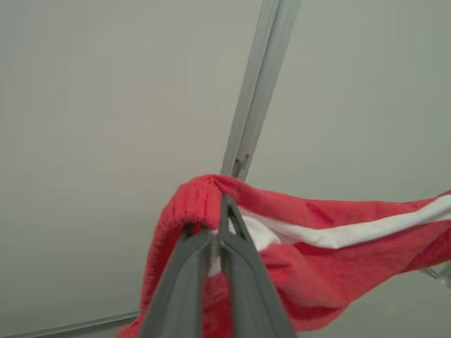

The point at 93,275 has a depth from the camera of 48.2 cm.
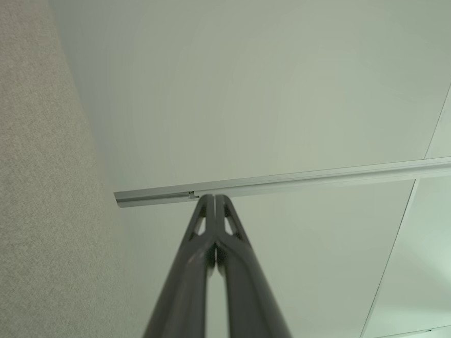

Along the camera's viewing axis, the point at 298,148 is 76.3 cm out.
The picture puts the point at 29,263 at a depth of 20.3 cm.
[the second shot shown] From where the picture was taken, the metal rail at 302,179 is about 82.2 cm away.
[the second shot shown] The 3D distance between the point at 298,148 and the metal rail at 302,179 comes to 11.7 cm.
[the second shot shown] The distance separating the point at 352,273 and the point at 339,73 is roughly 82.8 cm.
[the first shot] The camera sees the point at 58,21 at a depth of 30.3 cm.
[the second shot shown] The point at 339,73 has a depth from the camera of 66.3 cm.
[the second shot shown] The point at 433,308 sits 116.7 cm from the camera.
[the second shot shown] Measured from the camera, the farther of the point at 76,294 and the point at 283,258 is the point at 283,258.
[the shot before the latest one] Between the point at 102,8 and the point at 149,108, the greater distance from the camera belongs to the point at 149,108.
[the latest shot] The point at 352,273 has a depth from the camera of 104.5 cm.
